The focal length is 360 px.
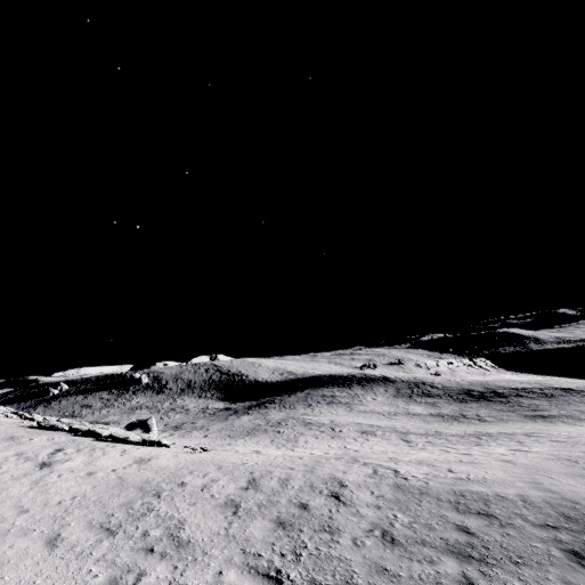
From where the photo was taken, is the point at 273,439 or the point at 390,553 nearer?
the point at 390,553

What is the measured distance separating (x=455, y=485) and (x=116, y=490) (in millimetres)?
10368

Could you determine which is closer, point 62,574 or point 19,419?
point 62,574

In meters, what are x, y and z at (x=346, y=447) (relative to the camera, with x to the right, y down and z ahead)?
(4.18, 12.22, 27.36)

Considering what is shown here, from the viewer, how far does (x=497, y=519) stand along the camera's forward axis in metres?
8.75

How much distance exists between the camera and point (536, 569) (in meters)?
6.81

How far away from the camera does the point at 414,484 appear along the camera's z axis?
36.8 ft

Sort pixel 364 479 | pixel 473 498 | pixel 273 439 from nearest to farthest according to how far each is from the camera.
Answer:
pixel 473 498 → pixel 364 479 → pixel 273 439

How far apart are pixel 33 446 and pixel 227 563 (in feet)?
39.9

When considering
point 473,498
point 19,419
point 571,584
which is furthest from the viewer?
point 19,419

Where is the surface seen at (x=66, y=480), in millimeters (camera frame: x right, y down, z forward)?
(-6928, 5922, 11251)

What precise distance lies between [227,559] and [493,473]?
10012 millimetres

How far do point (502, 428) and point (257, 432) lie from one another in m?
25.0

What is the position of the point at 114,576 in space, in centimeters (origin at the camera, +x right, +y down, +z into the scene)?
(-336, 546, 681)

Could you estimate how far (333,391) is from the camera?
71.7m

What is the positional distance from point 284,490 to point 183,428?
43132mm

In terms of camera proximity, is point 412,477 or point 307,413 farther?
point 307,413

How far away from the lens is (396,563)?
23.6 feet

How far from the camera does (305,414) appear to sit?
50470 mm

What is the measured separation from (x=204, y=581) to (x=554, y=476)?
1206 cm

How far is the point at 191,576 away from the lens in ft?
22.4

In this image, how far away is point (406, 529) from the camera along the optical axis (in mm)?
8531

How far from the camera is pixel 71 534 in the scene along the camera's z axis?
8164 millimetres
